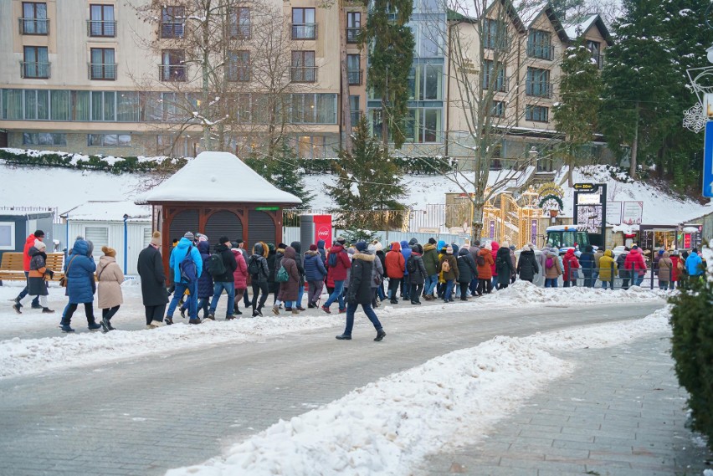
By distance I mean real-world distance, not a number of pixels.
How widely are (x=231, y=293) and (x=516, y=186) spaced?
32.5m

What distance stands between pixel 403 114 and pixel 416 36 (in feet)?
22.8

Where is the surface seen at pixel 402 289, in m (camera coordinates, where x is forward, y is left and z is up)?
(22.33, -1.28, -1.43)

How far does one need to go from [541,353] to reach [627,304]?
13.0 m

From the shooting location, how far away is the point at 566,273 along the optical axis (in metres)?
28.0

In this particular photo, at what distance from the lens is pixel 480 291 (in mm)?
24547

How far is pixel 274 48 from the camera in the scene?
4350 centimetres

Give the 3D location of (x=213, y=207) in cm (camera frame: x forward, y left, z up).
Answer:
(2328, 411, 87)

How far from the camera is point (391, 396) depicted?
8.16 metres

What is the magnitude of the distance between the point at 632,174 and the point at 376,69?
20.2 meters

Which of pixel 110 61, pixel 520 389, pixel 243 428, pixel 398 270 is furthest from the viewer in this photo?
pixel 110 61

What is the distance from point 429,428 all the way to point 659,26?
178 feet

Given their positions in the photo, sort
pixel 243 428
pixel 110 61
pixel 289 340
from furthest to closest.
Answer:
1. pixel 110 61
2. pixel 289 340
3. pixel 243 428

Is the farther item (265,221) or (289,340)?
(265,221)

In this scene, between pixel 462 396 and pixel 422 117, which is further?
pixel 422 117

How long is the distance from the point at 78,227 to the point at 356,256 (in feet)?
60.4

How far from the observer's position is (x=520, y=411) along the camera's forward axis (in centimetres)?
847

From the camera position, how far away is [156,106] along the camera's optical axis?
50.8 m

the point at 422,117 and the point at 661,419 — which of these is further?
the point at 422,117

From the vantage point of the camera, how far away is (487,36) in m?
27.1

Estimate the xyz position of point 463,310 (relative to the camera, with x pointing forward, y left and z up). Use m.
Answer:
(20.12, -2.65, -1.81)

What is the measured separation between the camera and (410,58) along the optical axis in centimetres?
4981

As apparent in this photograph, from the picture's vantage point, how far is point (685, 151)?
57.2 m
